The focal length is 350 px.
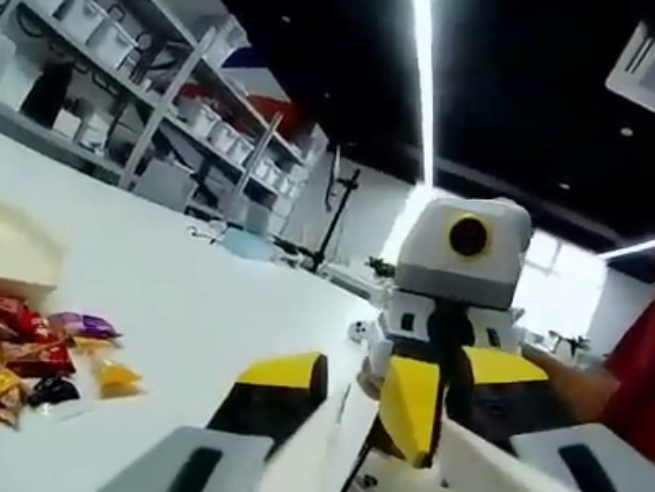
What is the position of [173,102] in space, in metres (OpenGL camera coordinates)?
(-1.456, 1.235, -2.740)

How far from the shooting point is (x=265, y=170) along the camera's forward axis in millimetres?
3956

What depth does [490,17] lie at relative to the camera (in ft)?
6.063

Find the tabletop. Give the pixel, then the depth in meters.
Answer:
[185,298], 0.572 meters

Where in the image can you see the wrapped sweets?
(12, 355)

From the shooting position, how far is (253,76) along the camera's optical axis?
3.677m

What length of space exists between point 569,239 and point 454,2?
14.941 feet

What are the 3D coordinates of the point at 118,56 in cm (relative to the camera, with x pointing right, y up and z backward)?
(-145.8, 115.3, -172.4)

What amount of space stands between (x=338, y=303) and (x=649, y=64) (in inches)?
82.08

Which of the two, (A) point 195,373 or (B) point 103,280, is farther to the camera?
(B) point 103,280

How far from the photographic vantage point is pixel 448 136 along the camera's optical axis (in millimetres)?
4022

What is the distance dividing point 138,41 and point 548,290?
248.61 inches

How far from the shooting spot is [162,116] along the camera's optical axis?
2.262 metres

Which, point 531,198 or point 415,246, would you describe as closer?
point 415,246

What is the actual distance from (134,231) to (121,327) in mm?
518

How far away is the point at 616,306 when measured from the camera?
4312 millimetres

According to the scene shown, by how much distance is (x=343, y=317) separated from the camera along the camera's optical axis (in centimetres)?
110.0

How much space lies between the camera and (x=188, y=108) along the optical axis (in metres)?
2.687

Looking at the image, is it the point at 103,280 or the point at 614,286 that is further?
the point at 614,286
